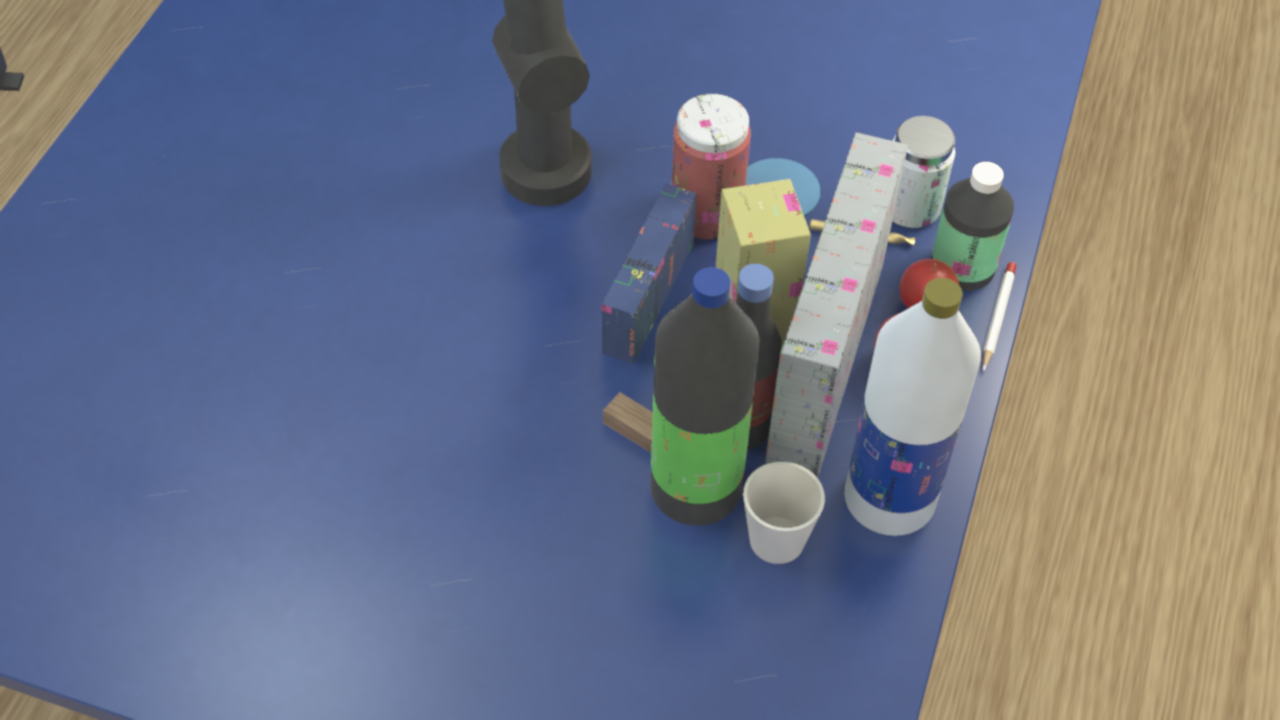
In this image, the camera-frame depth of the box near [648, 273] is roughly 1.6 m.
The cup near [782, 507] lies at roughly 1.5 m from the camera.
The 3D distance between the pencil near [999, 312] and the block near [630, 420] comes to 0.4 m.
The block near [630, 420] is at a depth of 1.6 m.
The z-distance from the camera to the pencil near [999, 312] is 1.7 m.
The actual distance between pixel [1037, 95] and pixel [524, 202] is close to 0.6 m.
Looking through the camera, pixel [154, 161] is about 1.8 m away.
